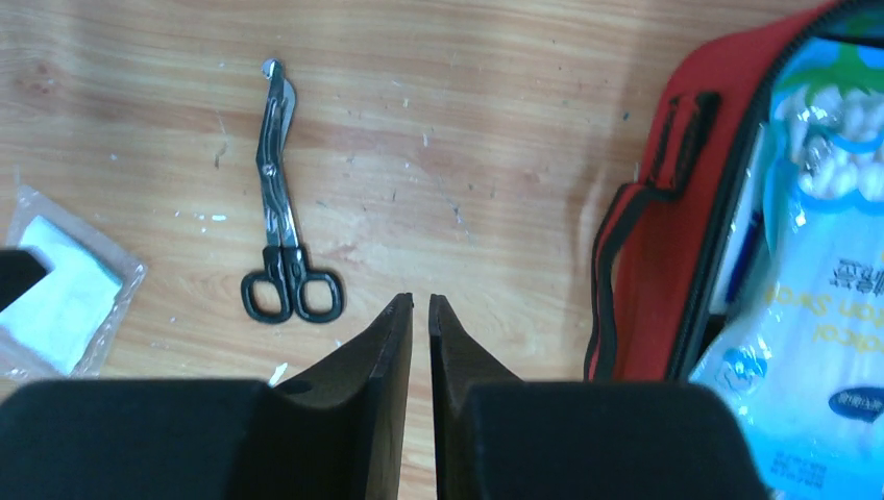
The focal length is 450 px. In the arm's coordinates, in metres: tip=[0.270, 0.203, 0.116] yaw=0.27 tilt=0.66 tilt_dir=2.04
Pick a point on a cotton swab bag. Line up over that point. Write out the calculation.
Cotton swab bag: pixel (824, 260)
Going straight down, the gripper lands at: (455, 245)
Gap right in the image ≈ 0.144 m
Gap up in the image ≈ 0.011 m (measured parallel to the ground, though from here the point appears below the landing spot)
Image right, in the arm's axes = (cos(yaw), sin(yaw)) = (cos(0.27), sin(0.27)) = (0.964, 0.267)
Image up, in the arm's axes = (-sin(yaw), cos(yaw)) = (-0.267, 0.964)
Move = gap right × image right + gap up × image up = 0.144 × (0.964, 0.267) + 0.011 × (-0.267, 0.964) = (0.136, 0.049) m
Target = tip + move = (0.270, 0.203) + (0.136, 0.049) = (0.406, 0.252) m
Length of the move = √(0.136² + 0.049²) = 0.145 m
Already lined up (within 0.02 m)? 0.145 ≥ 0.02, so no
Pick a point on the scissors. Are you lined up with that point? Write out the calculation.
Scissors: pixel (279, 208)
Going straight down, the gripper lands at: (455, 245)
Gap right in the image ≈ -0.097 m
Gap up in the image ≈ 0.018 m
Image right, in the arm's axes = (cos(yaw), sin(yaw)) = (cos(0.27), sin(0.27)) = (0.964, 0.267)
Image up, in the arm's axes = (-sin(yaw), cos(yaw)) = (-0.267, 0.964)
Move = gap right × image right + gap up × image up = -0.097 × (0.964, 0.267) + 0.018 × (-0.267, 0.964) = (-0.098, -0.009) m
Target = tip + move = (0.270, 0.203) + (-0.098, -0.009) = (0.172, 0.194) m
Length of the move = √((-0.098)² + (-0.009)²) = 0.098 m
Lined up (within 0.02 m)? 0.098 ≥ 0.02, so no
